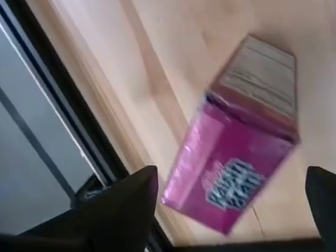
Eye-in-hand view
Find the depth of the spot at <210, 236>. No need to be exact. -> 32 cm
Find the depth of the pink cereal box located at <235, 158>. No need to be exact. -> 12 cm
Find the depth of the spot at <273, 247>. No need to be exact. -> 29 cm
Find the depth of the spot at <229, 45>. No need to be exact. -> 22 cm
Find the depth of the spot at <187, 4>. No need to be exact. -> 21 cm
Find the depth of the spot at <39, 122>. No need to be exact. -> 148 cm
